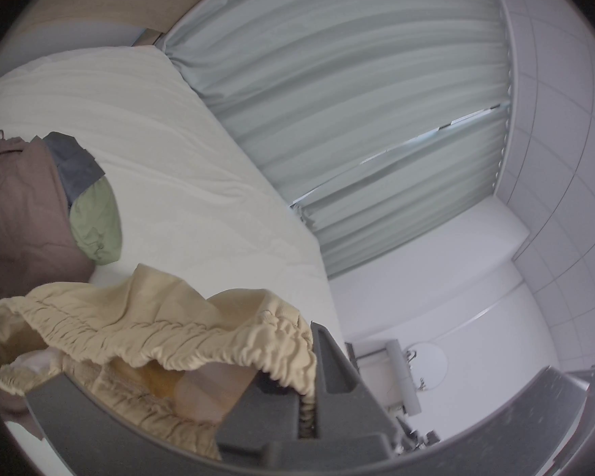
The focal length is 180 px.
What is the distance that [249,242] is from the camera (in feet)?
2.18

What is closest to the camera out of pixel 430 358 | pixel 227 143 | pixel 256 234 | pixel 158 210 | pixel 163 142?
pixel 158 210

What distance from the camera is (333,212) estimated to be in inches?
60.69

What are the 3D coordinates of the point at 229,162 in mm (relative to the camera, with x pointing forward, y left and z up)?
(795, 336, 372)

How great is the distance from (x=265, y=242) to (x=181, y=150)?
502mm

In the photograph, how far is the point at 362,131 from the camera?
1.03 metres

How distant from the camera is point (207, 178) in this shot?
1.889ft

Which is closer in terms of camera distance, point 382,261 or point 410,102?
point 410,102

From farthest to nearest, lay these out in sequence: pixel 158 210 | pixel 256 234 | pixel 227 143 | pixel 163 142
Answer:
pixel 227 143, pixel 256 234, pixel 163 142, pixel 158 210

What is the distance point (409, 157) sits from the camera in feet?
3.92

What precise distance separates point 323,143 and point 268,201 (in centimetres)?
54.6

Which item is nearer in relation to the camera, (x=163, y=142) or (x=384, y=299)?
(x=163, y=142)

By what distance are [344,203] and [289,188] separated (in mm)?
491

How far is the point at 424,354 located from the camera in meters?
1.75

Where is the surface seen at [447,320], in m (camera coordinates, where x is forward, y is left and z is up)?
(1.734, -1.969, -1.100)

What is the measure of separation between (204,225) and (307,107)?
0.92 metres

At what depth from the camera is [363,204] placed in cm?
150.1

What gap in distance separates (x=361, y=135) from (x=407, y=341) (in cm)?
246.3

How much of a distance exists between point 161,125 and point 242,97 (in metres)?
0.61

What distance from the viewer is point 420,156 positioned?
3.833ft

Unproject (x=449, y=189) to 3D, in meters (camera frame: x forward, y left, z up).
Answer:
(1.460, -1.621, 0.515)

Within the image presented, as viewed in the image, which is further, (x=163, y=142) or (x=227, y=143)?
(x=227, y=143)

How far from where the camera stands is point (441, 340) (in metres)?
1.72
